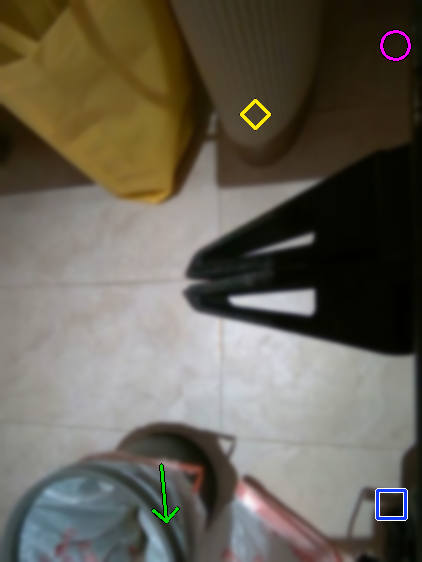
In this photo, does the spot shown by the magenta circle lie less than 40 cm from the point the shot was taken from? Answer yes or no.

no

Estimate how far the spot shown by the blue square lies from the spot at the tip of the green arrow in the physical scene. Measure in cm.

40.9

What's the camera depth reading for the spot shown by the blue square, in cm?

61.1

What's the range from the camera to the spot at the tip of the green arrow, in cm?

44.1

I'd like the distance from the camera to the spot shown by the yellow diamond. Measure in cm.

57.6

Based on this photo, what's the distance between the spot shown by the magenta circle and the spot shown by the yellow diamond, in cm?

34.6

